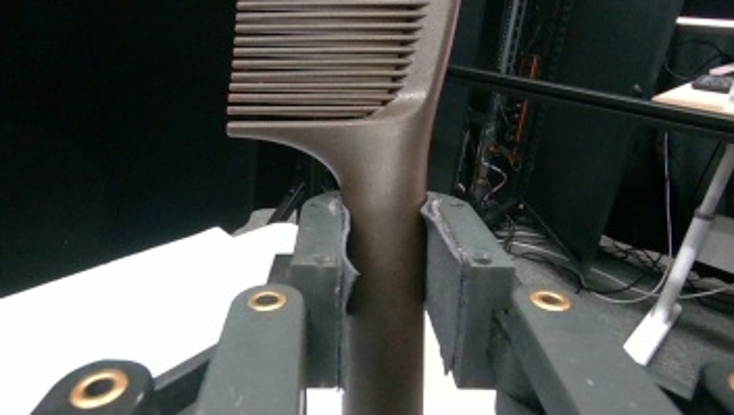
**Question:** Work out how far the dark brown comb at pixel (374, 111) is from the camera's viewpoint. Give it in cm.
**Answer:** 8.5 cm

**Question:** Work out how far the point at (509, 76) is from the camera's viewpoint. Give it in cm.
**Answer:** 96.8 cm

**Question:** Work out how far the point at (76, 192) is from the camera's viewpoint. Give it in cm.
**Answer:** 58.9 cm

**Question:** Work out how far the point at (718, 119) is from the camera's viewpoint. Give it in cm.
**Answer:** 75.7 cm

